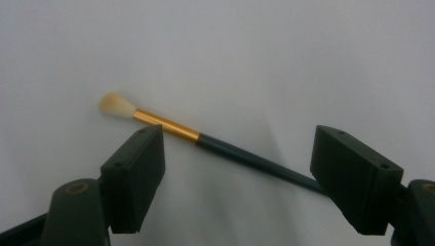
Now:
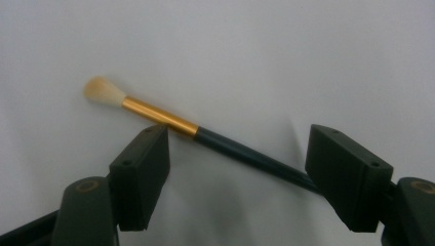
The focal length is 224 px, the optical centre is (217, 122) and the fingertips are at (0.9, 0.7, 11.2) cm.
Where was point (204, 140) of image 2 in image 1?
[206, 145]
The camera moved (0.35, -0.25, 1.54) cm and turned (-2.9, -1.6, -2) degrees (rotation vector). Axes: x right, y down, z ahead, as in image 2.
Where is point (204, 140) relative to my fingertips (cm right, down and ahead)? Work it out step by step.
In image 1: (206, 145)
Lens distortion: small
Corrected for the turn = (206, 145) rotated by (2.9, 1.6, 2) degrees = (212, 133)
Shift in x = 212 - 204 = 8 px, too small to triangulate
Estimated depth ~ 10.8 cm
Right of the camera = (x - centre x) * depth / focal length = (204 - 217) * 10.8 / 224 = -0.6 cm
Down from the camera = (y - centre y) * depth / focal length = (140 - 122) * 10.8 / 224 = 0.9 cm
From the fingertips = (right, down, depth) - fingertips = (-0.6, 0.9, 10.8) - (0.9, 0.7, 11.2) = (-1.5, 0.2, -0.4) cm
Between the fingers? yes
